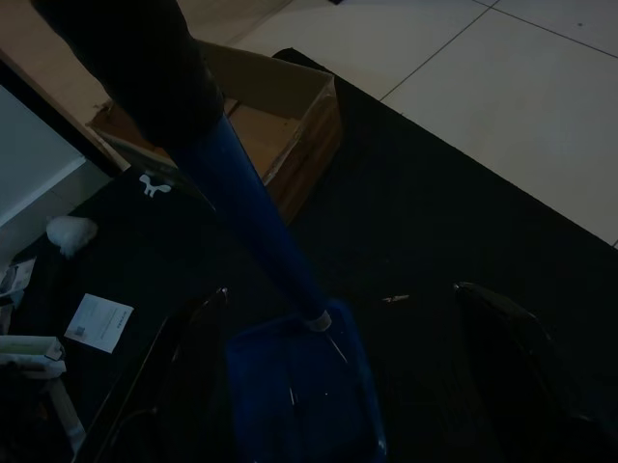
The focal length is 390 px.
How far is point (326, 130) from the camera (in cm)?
76.8
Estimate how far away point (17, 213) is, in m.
0.839
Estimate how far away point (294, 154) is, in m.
0.680
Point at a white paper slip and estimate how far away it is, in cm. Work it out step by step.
Location: (98, 323)
Edge pixels: (88, 344), (108, 301)
Size in pixels = sqrt((108 - 88)**2 + (344 - 301)**2) = 47 px
True size ~ 8.8 cm
Depth = focal length * true size / size in pixels = 390 * 8.8 / 47 = 73.0 cm
